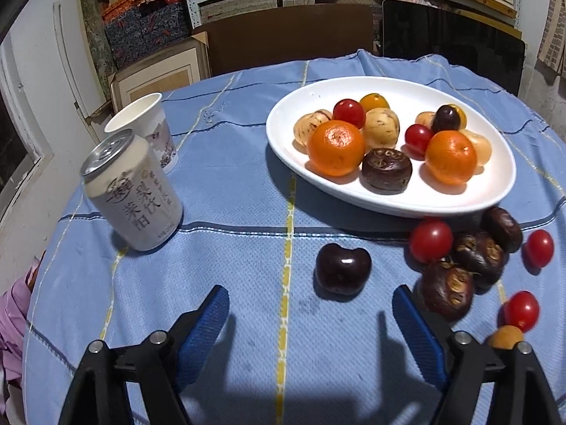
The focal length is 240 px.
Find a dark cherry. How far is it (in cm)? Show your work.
Position in the image: (343, 271)
Opposite edges: (315, 267), (368, 276)
Size in pixels = √((368 − 315)² + (276 − 267)²) = 54 px
Actual size ≈ 3.1 cm
Distance from the camera = focal length × actual size / size in pixels = 240 × 3.1 / 54 = 13.8 cm
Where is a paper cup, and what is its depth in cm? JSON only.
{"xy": [147, 124], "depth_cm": 18.2}
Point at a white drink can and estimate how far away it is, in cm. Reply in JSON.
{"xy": [131, 195], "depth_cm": 13.3}
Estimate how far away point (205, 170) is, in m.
0.23
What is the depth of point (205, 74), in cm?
93.5
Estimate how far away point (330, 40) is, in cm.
92.3
